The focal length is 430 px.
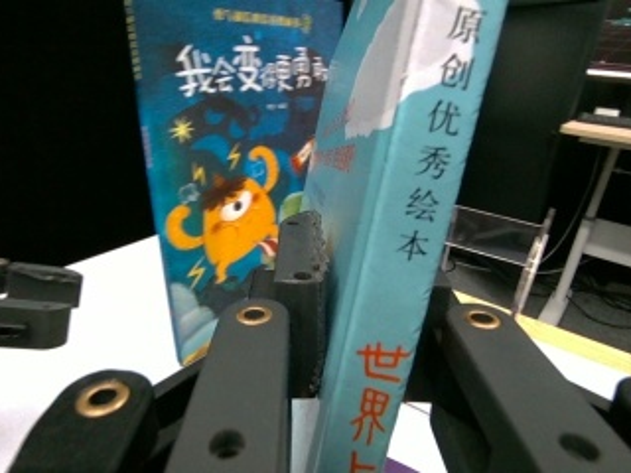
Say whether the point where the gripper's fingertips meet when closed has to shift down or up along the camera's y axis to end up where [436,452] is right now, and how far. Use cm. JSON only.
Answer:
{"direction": "down", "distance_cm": 14.5}

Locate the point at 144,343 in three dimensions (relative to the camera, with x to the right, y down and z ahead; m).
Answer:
(-0.154, 0.097, 0.384)

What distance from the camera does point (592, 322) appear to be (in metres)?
1.68

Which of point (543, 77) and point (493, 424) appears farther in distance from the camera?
point (543, 77)

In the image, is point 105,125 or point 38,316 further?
point 105,125

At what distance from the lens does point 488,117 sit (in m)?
1.78

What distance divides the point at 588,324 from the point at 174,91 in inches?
72.25

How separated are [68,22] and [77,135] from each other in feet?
0.79

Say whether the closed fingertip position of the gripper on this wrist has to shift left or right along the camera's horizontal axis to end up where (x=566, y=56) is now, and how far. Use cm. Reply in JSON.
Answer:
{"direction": "right", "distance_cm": 79.6}

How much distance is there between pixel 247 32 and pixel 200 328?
0.24 m

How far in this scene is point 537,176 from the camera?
4.888ft

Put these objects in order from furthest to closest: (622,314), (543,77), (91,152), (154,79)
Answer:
(622,314) → (543,77) → (91,152) → (154,79)

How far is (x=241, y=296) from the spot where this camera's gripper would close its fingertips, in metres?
0.30

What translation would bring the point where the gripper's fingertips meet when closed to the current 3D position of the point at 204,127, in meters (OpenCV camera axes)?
(-0.092, -0.090, 0.214)

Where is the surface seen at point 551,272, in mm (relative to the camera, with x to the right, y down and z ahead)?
(1019, 158, 1862)

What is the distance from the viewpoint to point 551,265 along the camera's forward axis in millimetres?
1870

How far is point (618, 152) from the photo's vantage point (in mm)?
1482

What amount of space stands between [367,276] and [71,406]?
0.04 meters

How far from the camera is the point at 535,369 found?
0.06 meters

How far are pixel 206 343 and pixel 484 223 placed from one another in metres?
0.27

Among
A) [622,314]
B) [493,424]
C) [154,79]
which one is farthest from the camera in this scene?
[622,314]

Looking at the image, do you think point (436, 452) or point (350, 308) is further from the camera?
point (436, 452)

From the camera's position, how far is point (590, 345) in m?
0.44

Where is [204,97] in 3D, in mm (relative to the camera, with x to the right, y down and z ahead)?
(-84, -105, 321)

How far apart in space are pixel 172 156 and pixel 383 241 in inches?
10.98

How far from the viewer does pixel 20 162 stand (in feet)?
3.00

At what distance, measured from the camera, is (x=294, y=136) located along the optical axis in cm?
40.3
